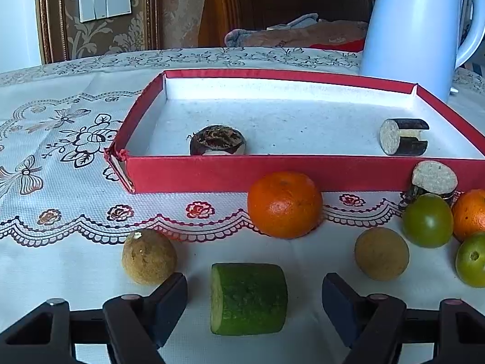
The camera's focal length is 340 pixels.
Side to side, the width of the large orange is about 44 mm.
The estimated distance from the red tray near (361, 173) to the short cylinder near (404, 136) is 74 mm.
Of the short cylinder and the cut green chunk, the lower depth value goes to the cut green chunk.
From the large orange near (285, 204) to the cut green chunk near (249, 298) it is 68 mm.
